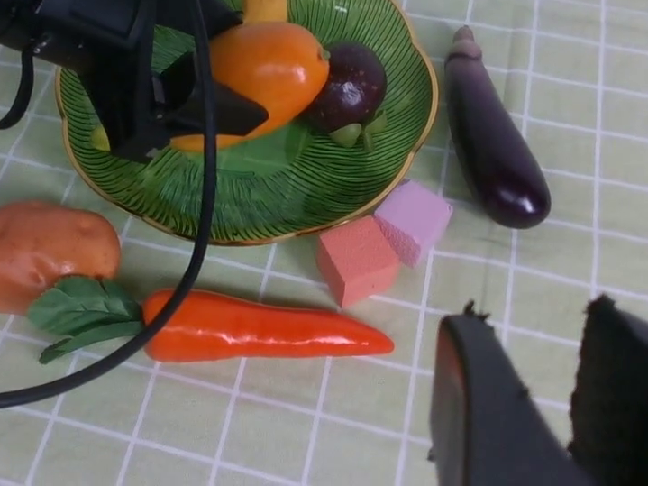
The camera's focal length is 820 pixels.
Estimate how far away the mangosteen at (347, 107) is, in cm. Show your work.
Real size ≈ 6.3 cm
Edges: (335, 140), (369, 48)
Apparent size = √((369 − 335)² + (140 − 48)²) = 98 px
Distance from the camera = focal length × real size / apparent size = 820 × 6.3 / 98 = 52.7 cm
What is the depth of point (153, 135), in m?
0.367
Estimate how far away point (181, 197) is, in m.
0.538
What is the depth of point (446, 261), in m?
0.507
